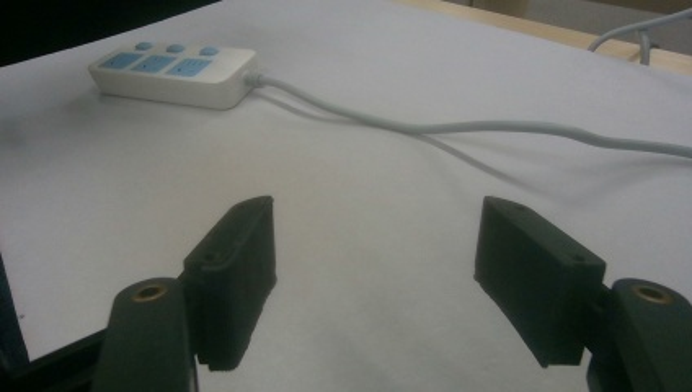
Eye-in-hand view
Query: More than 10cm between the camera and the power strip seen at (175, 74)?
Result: yes
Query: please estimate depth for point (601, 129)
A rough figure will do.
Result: 27cm
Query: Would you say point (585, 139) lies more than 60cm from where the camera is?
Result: no
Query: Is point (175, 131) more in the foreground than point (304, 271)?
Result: no
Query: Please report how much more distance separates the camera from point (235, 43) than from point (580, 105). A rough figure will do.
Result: 12cm
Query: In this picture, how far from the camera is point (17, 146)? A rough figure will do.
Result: 30cm
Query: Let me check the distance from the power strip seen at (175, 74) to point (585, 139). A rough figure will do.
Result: 34cm
